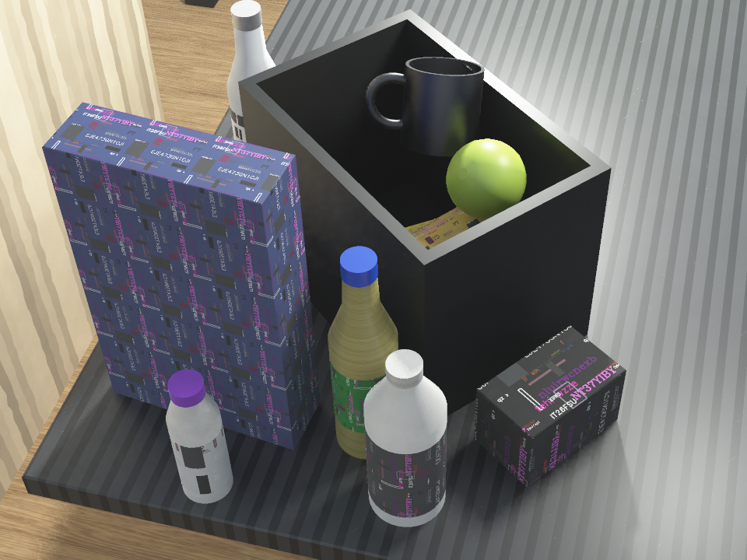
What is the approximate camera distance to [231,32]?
2656 mm

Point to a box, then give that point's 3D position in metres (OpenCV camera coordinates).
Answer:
(191, 264), at (-0.148, -0.012, 1.001)

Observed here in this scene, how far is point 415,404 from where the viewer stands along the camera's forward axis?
98.1cm

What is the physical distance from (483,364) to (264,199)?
1.052 feet

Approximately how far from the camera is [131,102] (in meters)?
2.049

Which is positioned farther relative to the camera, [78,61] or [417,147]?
[78,61]

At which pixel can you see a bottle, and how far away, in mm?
(198, 439), 1034 mm

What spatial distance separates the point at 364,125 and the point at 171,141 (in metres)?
0.356

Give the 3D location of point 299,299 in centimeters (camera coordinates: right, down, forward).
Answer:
(-6.3, 1.6, 104.8)

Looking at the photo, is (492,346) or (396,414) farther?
(492,346)

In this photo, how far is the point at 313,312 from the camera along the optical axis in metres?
1.258

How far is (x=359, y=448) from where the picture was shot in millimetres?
1120

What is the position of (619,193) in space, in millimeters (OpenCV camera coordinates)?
(273, -96, 1367)

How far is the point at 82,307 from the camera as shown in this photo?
199.9 cm

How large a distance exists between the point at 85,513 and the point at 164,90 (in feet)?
3.323

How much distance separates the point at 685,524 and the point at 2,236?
3.443ft

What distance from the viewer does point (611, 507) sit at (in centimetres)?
108.7

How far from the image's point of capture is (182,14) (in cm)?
270.8
